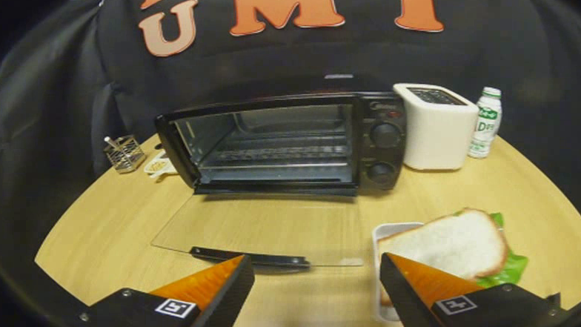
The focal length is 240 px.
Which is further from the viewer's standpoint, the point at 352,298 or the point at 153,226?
the point at 153,226

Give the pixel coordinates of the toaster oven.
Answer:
[281,141]

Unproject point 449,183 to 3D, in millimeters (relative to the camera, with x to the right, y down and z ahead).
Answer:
(286, 38, 371)

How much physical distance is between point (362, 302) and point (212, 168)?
365mm

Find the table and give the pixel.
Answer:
(88, 233)

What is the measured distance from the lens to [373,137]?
11.43 inches

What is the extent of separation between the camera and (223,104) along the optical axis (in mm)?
318

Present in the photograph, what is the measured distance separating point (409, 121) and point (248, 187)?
0.301 metres

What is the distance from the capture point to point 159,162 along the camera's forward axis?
620 mm

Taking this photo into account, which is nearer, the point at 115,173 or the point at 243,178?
the point at 243,178

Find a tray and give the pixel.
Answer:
(381, 233)

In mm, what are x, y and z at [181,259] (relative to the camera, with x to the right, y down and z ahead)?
(-171, 161, 316)

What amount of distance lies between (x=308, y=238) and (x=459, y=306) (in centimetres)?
27.4

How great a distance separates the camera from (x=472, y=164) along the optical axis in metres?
0.404

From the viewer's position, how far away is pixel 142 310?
66mm

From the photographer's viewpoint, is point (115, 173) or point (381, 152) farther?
point (115, 173)

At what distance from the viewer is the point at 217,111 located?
0.324 m

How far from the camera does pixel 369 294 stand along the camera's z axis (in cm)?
22.4

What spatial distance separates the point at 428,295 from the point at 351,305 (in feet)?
0.571

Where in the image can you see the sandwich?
(455, 245)

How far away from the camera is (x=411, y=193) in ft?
1.211
